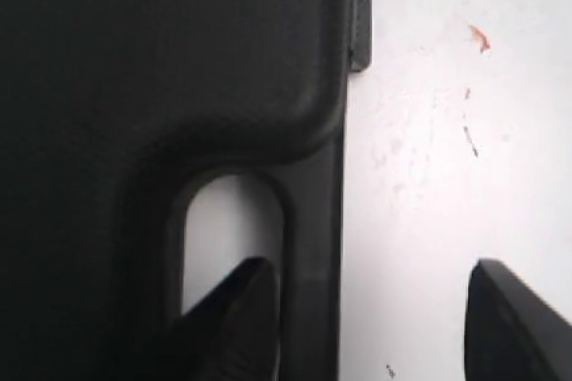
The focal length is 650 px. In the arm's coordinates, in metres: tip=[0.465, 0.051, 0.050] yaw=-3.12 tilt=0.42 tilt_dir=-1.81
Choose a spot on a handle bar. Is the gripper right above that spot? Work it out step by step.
Handle bar: pixel (310, 305)
Where the gripper would land: (353, 311)
Error right in the image: about -0.010 m
Error up in the image: about 0.001 m
Image right, in the arm's axes = (cos(yaw), sin(yaw)) = (cos(-3.12), sin(-3.12)) = (-1.000, -0.022)
Image up, in the arm's axes = (-sin(yaw), cos(yaw)) = (0.022, -1.000)
Move = error right * image right + error up * image up = -0.010 * (-1.000, -0.022) + 0.001 * (0.022, -1.000) = (0.010, -0.001) m
Target = tip + move = (0.465, 0.051) + (0.010, -0.001) = (0.475, 0.050) m
Length of the move = sqrt(0.010^2 + (-0.001)^2) = 0.010 m
Lined up (within 0.02 m)? 0.010 < 0.02, so yes
